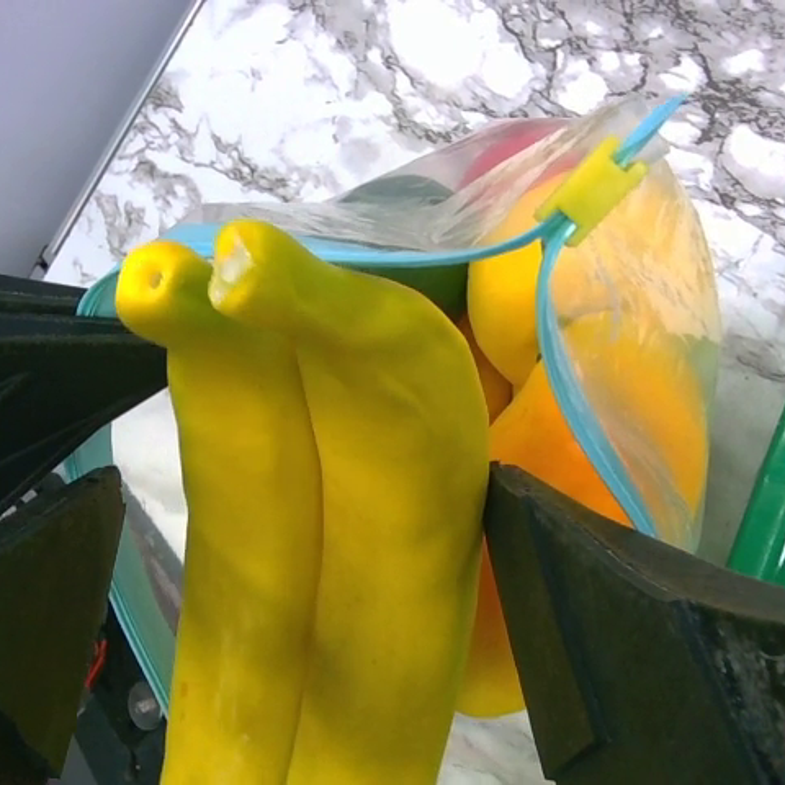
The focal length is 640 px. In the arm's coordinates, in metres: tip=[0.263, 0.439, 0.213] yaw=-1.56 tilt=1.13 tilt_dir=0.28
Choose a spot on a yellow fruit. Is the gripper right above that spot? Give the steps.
Yellow fruit: pixel (247, 440)
Where the gripper would land: (305, 481)
Gap right in the picture ≈ 0.009 m, ignoring height (the point only appears left of the landing spot because of the viewpoint)
Gap up in the picture ≈ 0.005 m
Picture right, in the arm's axes = (cos(yaw), sin(yaw)) = (cos(-1.56), sin(-1.56)) = (0.011, -1.000)
Picture up, in the arm's axes = (-sin(yaw), cos(yaw)) = (1.000, 0.011)
Move = gap right × picture right + gap up × picture up = 0.009 × (0.011, -1.000) + 0.005 × (1.000, 0.011) = (0.005, -0.009) m
Target = tip + move = (0.263, 0.439) + (0.005, -0.009) = (0.268, 0.430) m
Length of the move = √(0.005² + (-0.009)²) = 0.010 m
Lined up (within 0.02 m)? 0.010 < 0.02, so yes
